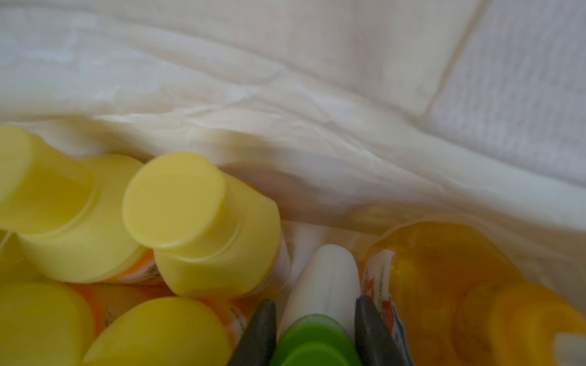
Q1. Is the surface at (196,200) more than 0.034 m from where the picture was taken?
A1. yes

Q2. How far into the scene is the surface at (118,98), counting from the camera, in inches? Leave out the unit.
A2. 3.4

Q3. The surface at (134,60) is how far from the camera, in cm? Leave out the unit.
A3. 7.0

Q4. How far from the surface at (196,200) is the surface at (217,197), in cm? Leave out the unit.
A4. 0.6

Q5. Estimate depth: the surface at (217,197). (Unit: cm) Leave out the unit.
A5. 7.4

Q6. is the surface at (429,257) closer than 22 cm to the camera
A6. yes

